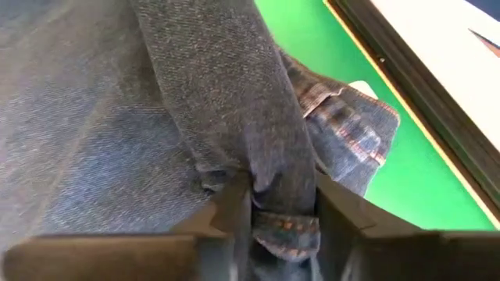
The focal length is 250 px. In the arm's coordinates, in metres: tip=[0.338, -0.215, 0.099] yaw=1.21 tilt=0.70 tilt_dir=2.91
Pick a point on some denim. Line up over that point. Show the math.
Denim: pixel (151, 104)
Spot straight below the gripper: (274, 184)
Gap right in the image ~ -0.067 m
Gap up in the image ~ 0.047 m
Image right, in the arm's axes = (cos(yaw), sin(yaw)) = (cos(1.21), sin(1.21)) = (0.353, 0.936)
Image up, in the arm's axes = (-sin(yaw), cos(yaw)) = (-0.936, 0.353)
Move = gap right * image right + gap up * image up = -0.067 * (0.353, 0.936) + 0.047 * (-0.936, 0.353) = (-0.068, -0.046) m
New position = tip + move = (0.338, -0.215) + (-0.068, -0.046) = (0.270, -0.261) m
Distance to move = sqrt((-0.068)**2 + (-0.046)**2) = 0.082 m
Lined up before the move (within 0.02 m)? 0.082 >= 0.02, so no
